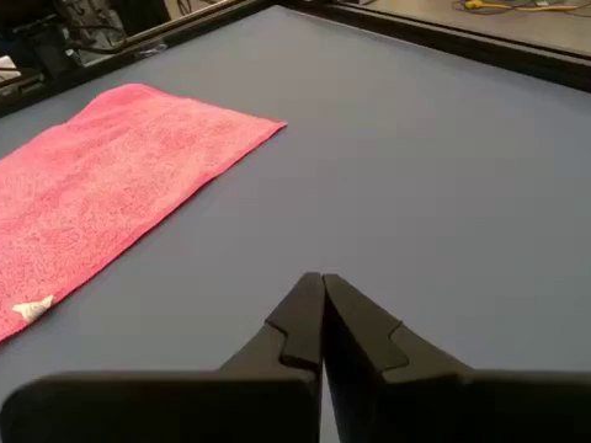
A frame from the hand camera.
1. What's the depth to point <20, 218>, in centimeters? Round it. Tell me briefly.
The camera sees point <20, 218> at a depth of 34 centimeters.
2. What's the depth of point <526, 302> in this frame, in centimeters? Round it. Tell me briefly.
Measured from the camera, point <526, 302> is 18 centimeters away.
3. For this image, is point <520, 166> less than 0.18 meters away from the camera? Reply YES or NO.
NO
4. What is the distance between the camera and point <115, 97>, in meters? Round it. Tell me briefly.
In this image, the depth of point <115, 97> is roughly 0.50 meters.
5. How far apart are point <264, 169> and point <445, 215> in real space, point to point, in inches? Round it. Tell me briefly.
The estimated distance from point <445, 215> to point <264, 169> is 6 inches.
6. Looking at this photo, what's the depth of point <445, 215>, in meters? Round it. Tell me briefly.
Point <445, 215> sits 0.23 meters from the camera.
